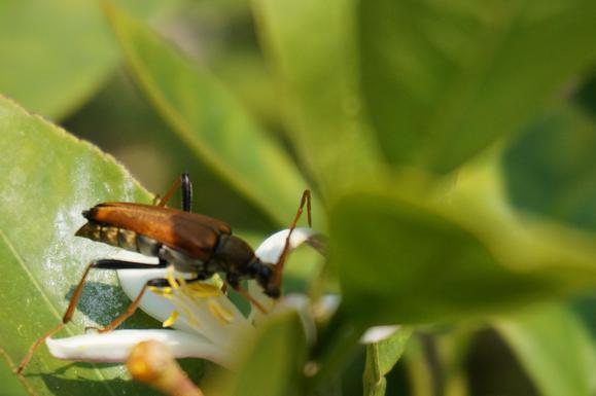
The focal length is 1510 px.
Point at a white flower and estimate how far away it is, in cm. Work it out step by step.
Pixel: (184, 313)
Edges: (55, 356), (312, 243)
Span in pixels = √((312 - 55)² + (356 - 243)²) = 281 px
Physical span ≈ 1.9 cm
Depth = focal length × physical span / span in pixels = 1510 × 1.9 / 281 = 10.2 cm
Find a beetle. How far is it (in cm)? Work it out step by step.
Pixel: (175, 249)
Edges: (86, 267), (311, 222)
Span in pixels = √((311 - 86)² + (267 - 222)²) = 229 px
Physical span ≈ 1.7 cm
Depth = focal length × physical span / span in pixels = 1510 × 1.7 / 229 = 11.2 cm
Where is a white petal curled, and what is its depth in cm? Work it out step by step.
Pixel: (128, 340)
Edges: (45, 343), (222, 351)
Span in pixels = √((222 - 45)² + (351 - 343)²) = 177 px
Physical span ≈ 1.2 cm
Depth = focal length × physical span / span in pixels = 1510 × 1.2 / 177 = 10.2 cm
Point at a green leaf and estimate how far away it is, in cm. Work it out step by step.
Pixel: (212, 120)
Edges: (105, 7), (315, 217)
Span in pixels = √((315 - 105)² + (217 - 7)²) = 297 px
Physical span ≈ 2.6 cm
Depth = focal length × physical span / span in pixels = 1510 × 2.6 / 297 = 13.2 cm
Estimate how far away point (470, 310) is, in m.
0.078
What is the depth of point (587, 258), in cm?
7.0
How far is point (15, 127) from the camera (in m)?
0.105
